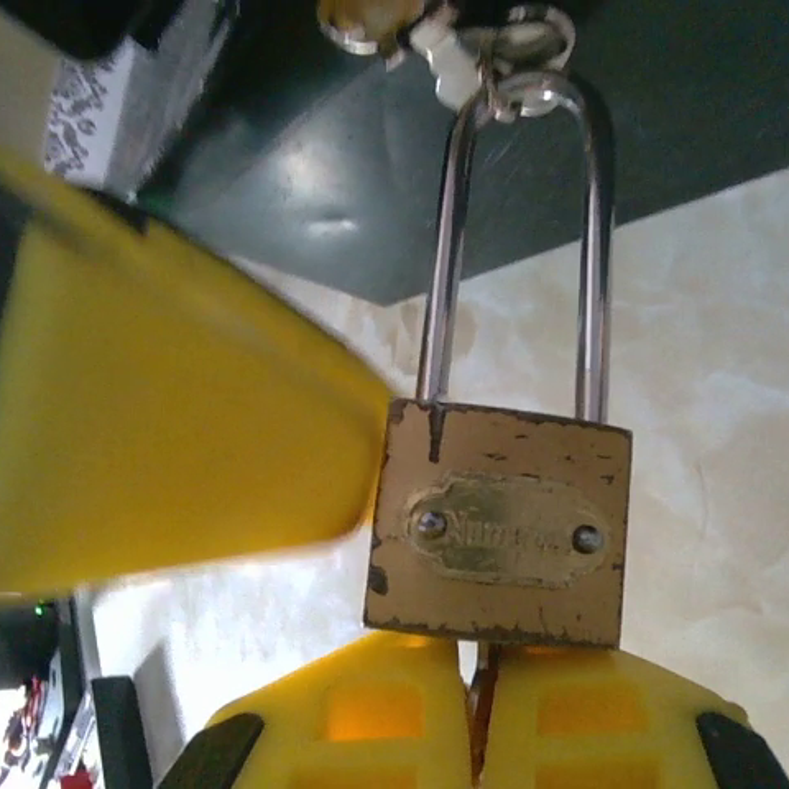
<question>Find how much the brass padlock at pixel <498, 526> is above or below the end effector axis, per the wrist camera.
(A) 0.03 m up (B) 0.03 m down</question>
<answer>A</answer>
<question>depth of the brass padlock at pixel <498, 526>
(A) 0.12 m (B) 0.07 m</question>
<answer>B</answer>
